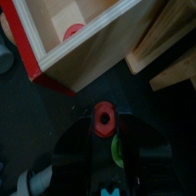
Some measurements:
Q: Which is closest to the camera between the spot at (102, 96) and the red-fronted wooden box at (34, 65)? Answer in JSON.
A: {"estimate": "red-fronted wooden box at (34, 65)"}
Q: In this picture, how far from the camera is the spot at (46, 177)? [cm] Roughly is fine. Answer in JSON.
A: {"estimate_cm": 13}
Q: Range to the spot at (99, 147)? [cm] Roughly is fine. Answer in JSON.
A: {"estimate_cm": 15}
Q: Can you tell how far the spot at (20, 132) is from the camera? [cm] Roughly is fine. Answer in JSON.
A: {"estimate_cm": 15}
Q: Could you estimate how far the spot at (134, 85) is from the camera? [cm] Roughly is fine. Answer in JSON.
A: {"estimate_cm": 16}
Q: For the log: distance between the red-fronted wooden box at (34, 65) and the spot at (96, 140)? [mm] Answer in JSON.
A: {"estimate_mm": 112}
